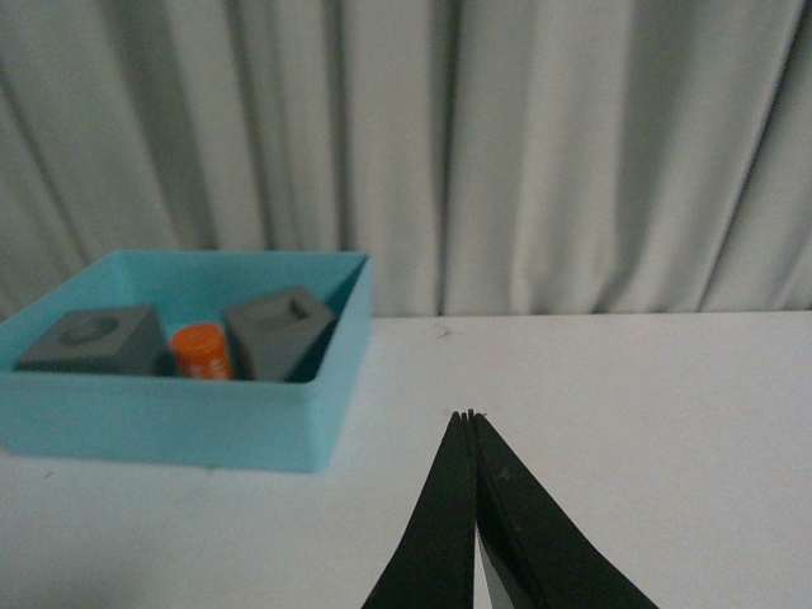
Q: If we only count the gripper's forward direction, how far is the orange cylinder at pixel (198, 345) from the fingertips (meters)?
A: 0.294 meters
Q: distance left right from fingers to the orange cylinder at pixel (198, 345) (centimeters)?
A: left 19.3 centimeters
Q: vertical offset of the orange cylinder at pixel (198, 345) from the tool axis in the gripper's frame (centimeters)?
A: down 18.1 centimeters
